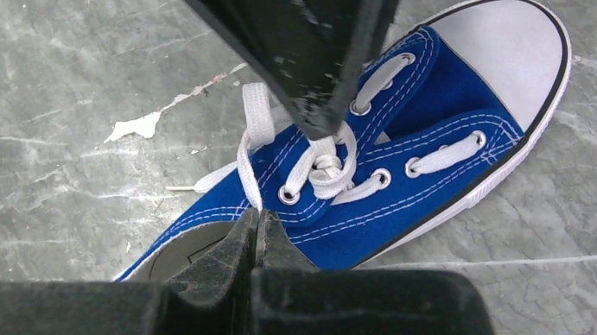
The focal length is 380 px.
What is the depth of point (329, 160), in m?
0.16
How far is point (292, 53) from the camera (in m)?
0.11
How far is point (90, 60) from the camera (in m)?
0.25
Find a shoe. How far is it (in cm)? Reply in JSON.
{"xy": [461, 88], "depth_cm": 17.1}
